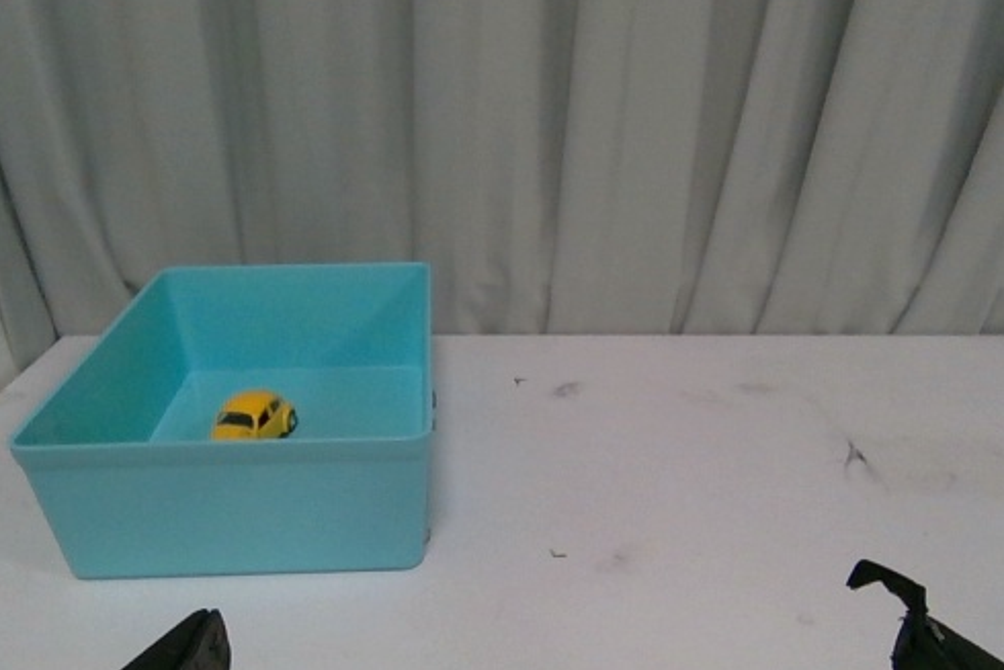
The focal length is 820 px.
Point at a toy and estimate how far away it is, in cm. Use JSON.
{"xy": [255, 412], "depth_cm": 60.5}
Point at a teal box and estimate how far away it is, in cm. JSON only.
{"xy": [146, 416], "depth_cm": 63.1}
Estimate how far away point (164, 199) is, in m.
0.689
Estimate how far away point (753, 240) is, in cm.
72.0
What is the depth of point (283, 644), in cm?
44.7
